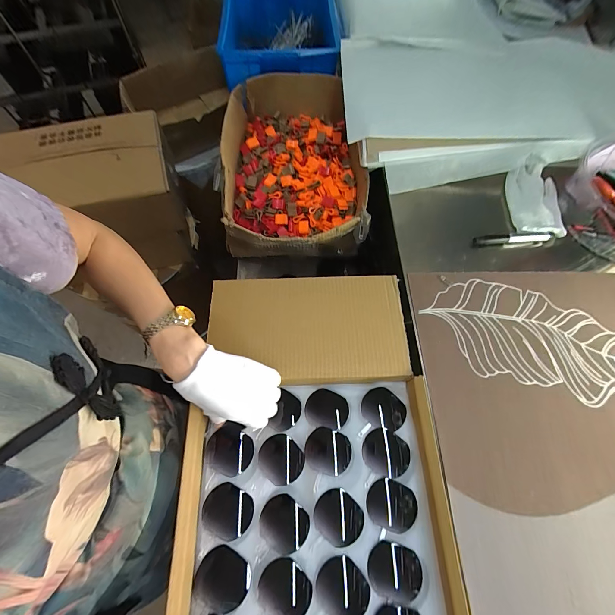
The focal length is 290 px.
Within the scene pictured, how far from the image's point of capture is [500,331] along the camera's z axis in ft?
1.422

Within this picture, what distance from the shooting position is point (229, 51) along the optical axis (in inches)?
30.12

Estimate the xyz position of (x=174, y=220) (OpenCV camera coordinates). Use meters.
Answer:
(-0.357, -0.233, 0.785)

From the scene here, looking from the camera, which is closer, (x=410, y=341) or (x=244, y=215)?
(x=410, y=341)

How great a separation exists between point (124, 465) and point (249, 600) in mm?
219

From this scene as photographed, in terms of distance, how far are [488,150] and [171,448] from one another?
0.718 metres

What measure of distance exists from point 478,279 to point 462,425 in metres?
0.227

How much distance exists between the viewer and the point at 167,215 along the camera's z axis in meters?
0.767

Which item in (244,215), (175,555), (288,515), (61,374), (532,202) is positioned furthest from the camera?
(244,215)

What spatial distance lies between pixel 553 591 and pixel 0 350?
54.9 cm

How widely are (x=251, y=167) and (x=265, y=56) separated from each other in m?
0.329

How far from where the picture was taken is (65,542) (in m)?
0.201

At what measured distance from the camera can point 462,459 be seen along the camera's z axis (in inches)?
14.61

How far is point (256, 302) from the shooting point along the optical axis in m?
0.477

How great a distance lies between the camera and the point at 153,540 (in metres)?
0.375

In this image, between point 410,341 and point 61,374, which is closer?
point 61,374

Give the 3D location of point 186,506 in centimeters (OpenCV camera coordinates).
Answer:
(-14.4, 23.7, 35.1)

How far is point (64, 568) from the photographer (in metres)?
0.247

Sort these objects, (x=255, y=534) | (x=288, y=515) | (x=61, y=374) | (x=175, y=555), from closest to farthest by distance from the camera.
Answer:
1. (x=61, y=374)
2. (x=175, y=555)
3. (x=255, y=534)
4. (x=288, y=515)

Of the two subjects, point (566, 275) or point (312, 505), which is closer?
point (312, 505)

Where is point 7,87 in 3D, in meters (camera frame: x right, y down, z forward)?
(-1.269, -0.931, 1.243)

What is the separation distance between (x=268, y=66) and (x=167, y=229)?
50.4 cm

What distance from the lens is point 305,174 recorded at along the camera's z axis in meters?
0.638
